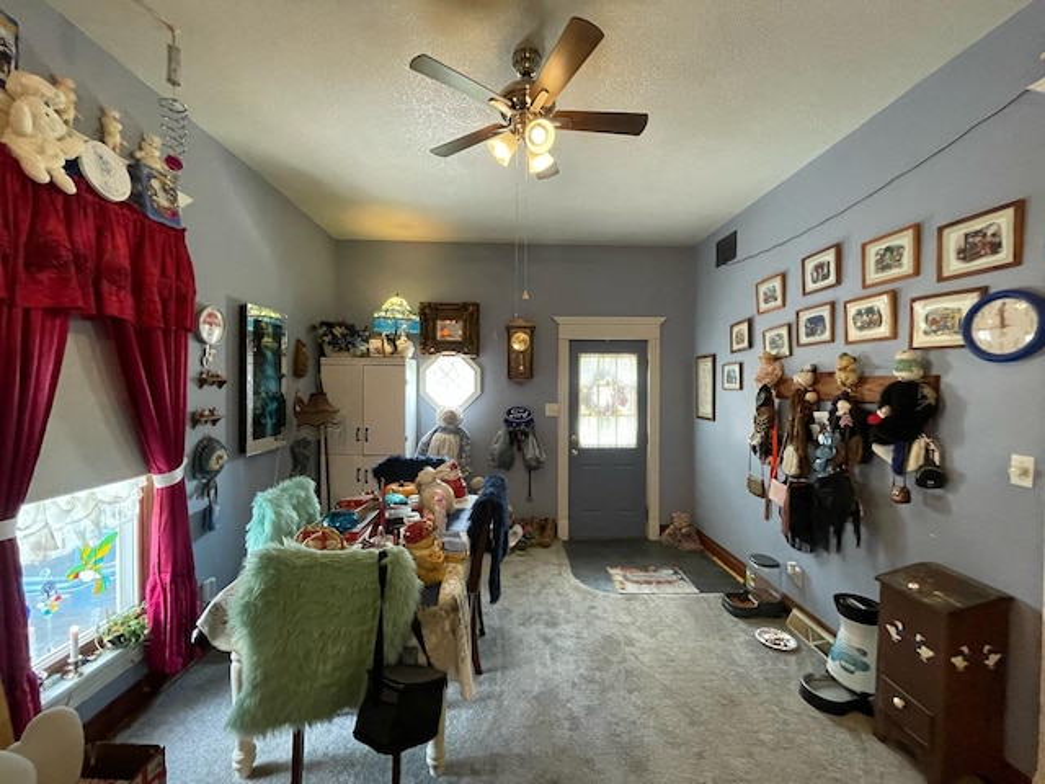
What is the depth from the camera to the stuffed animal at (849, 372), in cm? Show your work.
Edge pixels: (847, 352), (847, 390)
Physical size across the view ≈ 19.3 cm
Apparent size = 390 − 352 = 38 px
Focal length ≈ 440 px
Distance from the camera = focal length × physical size / apparent size = 440 × 19.3 / 38 = 223.5 cm
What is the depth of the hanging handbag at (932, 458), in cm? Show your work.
Edge pixels: (928, 435), (928, 490)
Physical size across the view ≈ 22.6 cm
Apparent size = 490 − 435 = 55 px
Distance from the camera = focal length × physical size / apparent size = 440 × 22.6 / 55 = 180.8 cm
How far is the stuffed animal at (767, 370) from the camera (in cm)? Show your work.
Edge pixels: (769, 352), (769, 387)
Physical size across the view ≈ 23.3 cm
Apparent size = 387 − 352 = 35 px
Distance from the camera = focal length × physical size / apparent size = 440 × 23.3 / 35 = 292.9 cm
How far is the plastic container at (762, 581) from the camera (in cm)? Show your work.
Edge pixels: (764, 554), (764, 603)
Physical size across the view ≈ 33.2 cm
Apparent size = 603 − 554 = 49 px
Distance from the camera = focal length × physical size / apparent size = 440 × 33.2 / 49 = 298.1 cm
